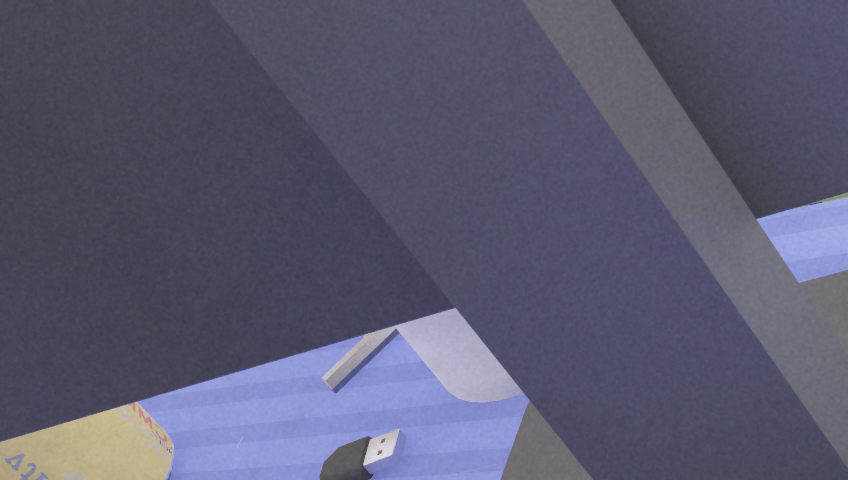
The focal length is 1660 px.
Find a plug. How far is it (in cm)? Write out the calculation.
Location: (364, 457)
Endpoints: (320, 476), (404, 443)
Span in pixels = √((404 - 320)² + (476 - 443)²) = 90 px
Actual span ≈ 3.0 cm
Distance = focal length × actual span / span in pixels = 1660 × 3.0 / 90 = 55.3 cm
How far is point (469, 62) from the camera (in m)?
0.294
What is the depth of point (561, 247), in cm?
31.7
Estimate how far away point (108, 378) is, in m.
0.438
